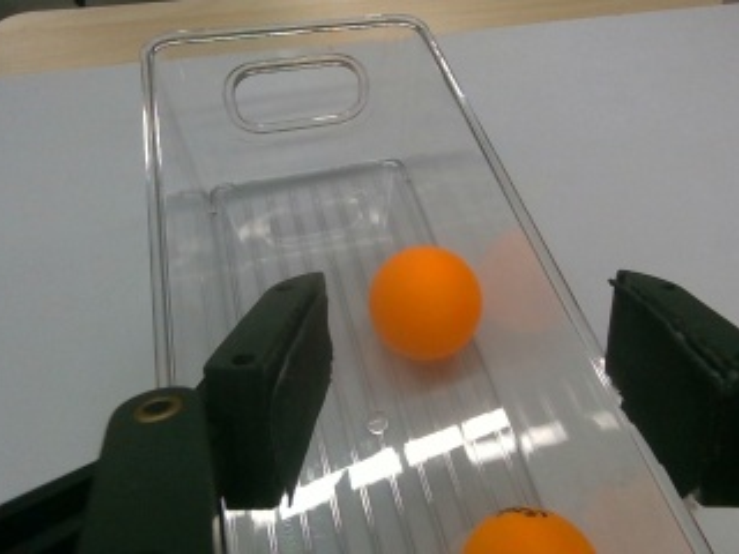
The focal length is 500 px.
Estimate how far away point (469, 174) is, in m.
0.25
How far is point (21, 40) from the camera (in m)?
0.31
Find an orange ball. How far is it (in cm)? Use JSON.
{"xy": [426, 294], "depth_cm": 16.3}
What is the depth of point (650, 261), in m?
0.23
